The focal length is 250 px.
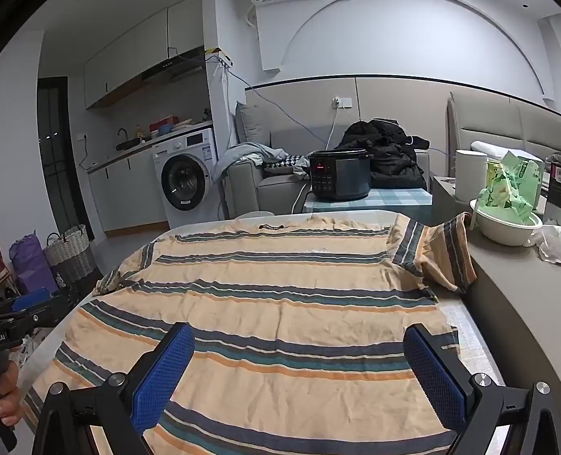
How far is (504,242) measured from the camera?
0.265 m

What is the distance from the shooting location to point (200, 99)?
2.577 meters

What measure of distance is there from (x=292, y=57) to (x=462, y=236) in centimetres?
290.1

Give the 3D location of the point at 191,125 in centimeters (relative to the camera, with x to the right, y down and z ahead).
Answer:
(-89.2, -103.3, 223.8)

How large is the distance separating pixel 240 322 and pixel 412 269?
0.244 meters

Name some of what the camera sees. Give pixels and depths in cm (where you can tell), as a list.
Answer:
- dark rice cooker (340, 175): 108.3 cm
- grey counter (533, 309)
- cream bowl (500, 226): 25.8 cm
- green plastic bag (509, 187)

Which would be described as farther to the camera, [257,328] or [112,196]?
[112,196]

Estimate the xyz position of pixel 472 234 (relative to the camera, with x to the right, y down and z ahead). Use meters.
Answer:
(0.314, 0.003, 0.322)

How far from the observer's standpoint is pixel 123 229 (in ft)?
8.969

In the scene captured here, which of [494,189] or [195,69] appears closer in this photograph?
[494,189]

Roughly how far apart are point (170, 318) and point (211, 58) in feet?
7.562

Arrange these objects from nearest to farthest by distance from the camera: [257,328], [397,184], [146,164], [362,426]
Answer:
1. [362,426]
2. [257,328]
3. [397,184]
4. [146,164]

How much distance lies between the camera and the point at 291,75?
2482mm

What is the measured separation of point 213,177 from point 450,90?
279.4 cm

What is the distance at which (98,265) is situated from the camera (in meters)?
2.048

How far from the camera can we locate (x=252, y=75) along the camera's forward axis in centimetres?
254.7

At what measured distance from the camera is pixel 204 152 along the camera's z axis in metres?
2.130

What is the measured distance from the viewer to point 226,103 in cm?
201.9
